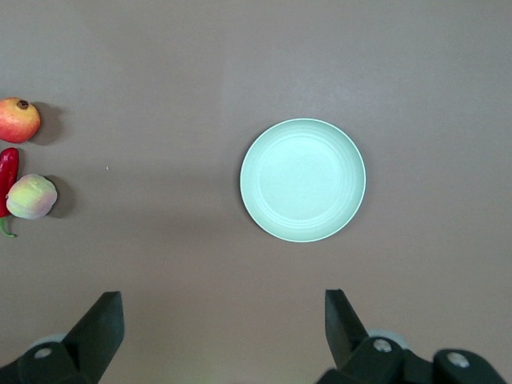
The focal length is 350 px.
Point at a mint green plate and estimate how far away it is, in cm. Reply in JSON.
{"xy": [303, 170], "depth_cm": 63.6}
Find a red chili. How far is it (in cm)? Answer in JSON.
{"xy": [2, 178], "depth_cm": 62.7}
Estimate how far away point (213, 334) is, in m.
0.688
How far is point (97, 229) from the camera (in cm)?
67.1
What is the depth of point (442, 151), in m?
0.626
